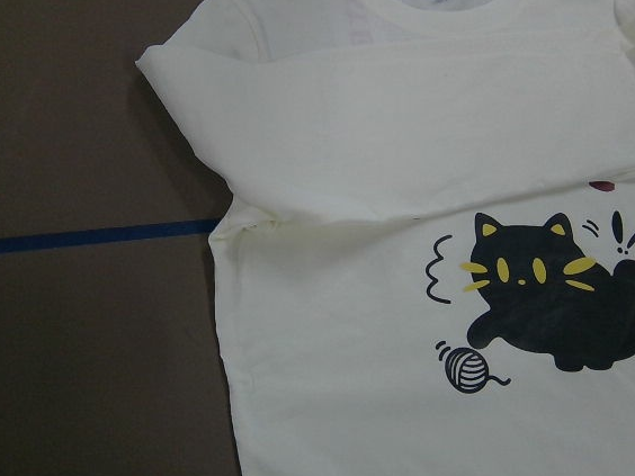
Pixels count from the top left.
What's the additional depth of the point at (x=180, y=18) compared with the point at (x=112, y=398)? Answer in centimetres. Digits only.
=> 9.5
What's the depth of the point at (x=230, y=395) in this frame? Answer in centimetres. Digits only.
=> 33.1
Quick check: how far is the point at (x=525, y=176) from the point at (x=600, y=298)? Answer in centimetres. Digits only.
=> 11.1
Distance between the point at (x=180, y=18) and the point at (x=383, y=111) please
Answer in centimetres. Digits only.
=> 17.6
